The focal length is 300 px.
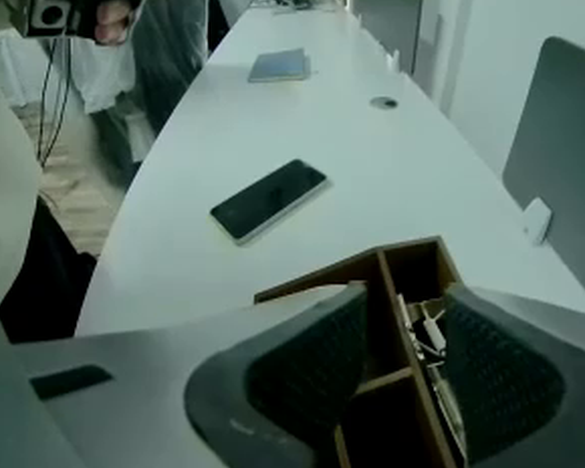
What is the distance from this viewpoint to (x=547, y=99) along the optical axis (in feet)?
0.785

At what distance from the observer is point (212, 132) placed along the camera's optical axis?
1.997ft

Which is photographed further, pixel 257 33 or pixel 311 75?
pixel 257 33

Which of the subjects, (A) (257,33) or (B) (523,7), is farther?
(A) (257,33)

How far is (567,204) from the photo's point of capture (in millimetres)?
258

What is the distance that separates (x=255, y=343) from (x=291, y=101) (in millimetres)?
661

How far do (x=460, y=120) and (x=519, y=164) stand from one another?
1.258 feet

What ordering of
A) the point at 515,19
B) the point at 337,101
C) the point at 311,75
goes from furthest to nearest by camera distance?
the point at 311,75 → the point at 337,101 → the point at 515,19

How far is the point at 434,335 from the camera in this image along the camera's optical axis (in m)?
0.196

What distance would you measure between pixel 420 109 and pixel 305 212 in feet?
1.230

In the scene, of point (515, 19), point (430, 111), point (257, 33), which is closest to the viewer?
point (515, 19)

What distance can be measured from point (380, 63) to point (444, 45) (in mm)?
244

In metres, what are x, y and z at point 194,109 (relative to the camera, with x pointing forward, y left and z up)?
(0.685, 0.236, 0.267)

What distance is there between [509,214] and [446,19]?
524 mm

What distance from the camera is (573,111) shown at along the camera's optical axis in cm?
20.8

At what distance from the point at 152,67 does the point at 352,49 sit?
2.061 feet

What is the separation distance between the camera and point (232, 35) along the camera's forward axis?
1.113 metres

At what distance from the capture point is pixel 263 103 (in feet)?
2.193

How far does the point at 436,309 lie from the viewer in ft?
0.688

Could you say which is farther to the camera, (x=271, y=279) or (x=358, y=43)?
(x=358, y=43)

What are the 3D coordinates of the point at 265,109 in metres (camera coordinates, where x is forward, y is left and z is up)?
(0.648, 0.070, 0.263)

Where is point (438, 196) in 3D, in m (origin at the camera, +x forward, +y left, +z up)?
(0.416, -0.212, 0.047)

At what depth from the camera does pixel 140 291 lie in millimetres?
394
